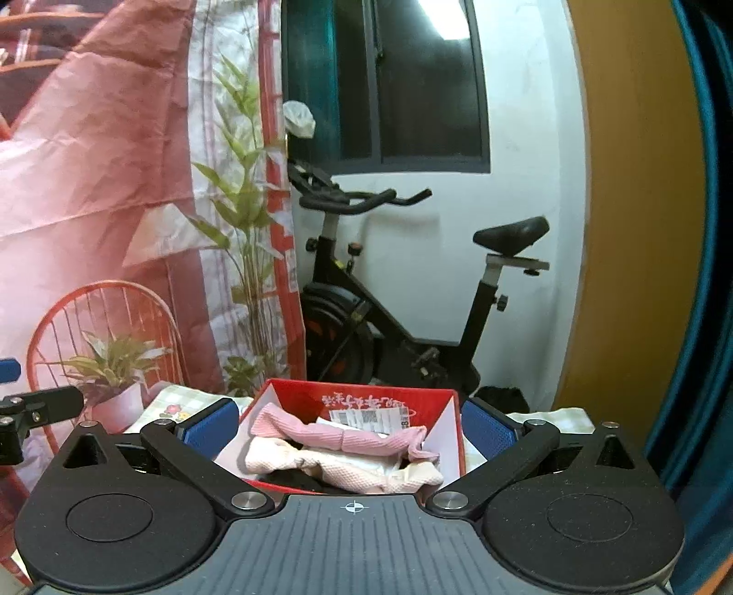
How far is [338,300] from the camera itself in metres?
1.253

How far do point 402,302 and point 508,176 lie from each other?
0.695 m

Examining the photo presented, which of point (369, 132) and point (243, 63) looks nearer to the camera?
point (243, 63)

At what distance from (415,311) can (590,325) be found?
2.879 feet

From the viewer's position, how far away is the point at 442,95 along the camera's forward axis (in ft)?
3.951

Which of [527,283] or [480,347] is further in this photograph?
[480,347]

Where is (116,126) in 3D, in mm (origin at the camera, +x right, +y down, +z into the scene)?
(-502, -414, 513)

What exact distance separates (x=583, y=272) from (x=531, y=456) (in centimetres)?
71.8

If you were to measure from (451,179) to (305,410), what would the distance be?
105.9cm

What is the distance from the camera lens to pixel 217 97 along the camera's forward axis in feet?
2.410

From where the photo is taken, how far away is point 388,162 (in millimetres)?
1409

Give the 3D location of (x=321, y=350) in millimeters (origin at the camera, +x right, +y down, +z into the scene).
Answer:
(-117, 123, 1367)

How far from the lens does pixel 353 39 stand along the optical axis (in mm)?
1279

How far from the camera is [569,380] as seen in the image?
0.672 meters

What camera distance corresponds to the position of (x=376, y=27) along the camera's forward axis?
1180mm

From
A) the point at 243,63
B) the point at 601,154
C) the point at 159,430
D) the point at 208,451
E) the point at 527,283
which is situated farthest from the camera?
the point at 527,283

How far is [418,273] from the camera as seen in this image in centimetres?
139.5

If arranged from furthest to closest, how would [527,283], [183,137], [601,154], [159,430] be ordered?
[527,283], [183,137], [601,154], [159,430]

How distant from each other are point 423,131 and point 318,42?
83.2 cm

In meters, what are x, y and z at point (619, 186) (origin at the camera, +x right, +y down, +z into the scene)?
(0.534, -0.267, 0.484)

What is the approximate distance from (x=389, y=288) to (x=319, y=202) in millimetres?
617

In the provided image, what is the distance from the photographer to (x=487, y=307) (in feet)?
3.366

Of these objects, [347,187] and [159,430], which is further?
[347,187]
